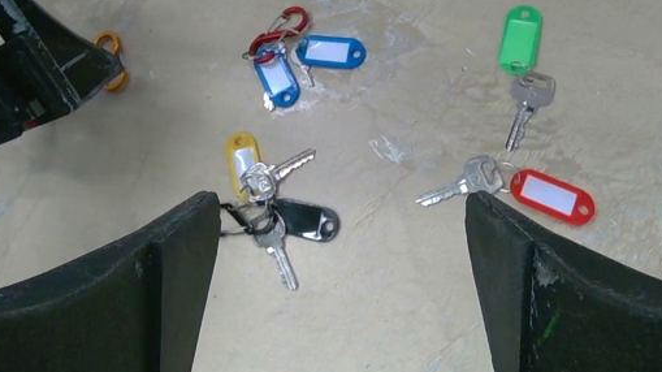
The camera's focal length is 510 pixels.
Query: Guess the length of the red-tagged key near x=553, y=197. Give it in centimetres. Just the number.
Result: 4.9
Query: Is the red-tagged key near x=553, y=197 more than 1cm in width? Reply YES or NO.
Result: YES
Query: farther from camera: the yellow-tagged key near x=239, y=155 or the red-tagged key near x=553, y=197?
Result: yellow-tagged key
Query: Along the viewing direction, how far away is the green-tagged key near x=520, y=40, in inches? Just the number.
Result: 12.8
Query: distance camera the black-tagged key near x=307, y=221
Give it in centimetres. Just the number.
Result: 32.9
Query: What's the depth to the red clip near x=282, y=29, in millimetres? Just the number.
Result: 369
